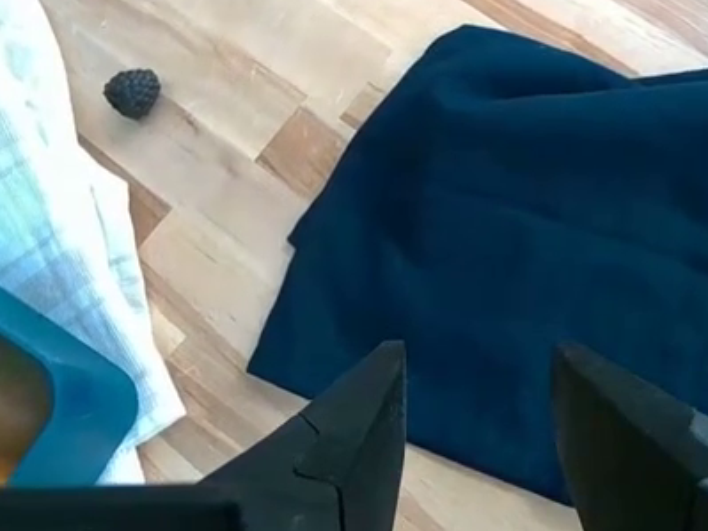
### the depth at the navy cloth at pixel (561, 247) (inches)?
10.0

### Depth to the surface at (549, 217), please. Give it in inches.
10.0

### From the camera's point of view, which is nearer: the surface at (327, 464) or the surface at (346, 148)?
surface at (327, 464)

